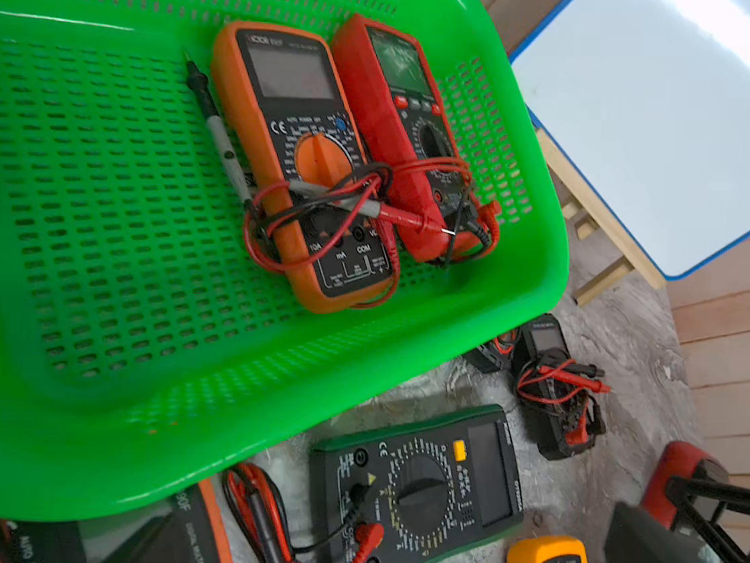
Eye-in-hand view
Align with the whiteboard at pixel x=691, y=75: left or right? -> right
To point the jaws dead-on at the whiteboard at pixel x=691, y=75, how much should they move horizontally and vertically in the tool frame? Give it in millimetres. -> 241 mm to the right, 57 mm up
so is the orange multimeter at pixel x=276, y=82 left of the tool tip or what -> yes
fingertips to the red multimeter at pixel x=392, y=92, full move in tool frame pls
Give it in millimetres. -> 3 mm to the left, 51 mm up, 270 mm forward
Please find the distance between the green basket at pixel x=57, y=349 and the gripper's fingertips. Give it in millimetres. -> 195 mm
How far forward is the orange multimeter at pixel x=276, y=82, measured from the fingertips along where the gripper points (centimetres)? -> 22.9 cm
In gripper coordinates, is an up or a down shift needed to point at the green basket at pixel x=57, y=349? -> down
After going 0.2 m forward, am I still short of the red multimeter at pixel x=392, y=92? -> yes
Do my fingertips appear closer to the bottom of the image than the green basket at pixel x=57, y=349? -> yes
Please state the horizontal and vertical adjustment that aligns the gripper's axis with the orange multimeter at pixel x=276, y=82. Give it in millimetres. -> 73 mm to the left, 62 mm up
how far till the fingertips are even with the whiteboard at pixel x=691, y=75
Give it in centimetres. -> 33.4 cm
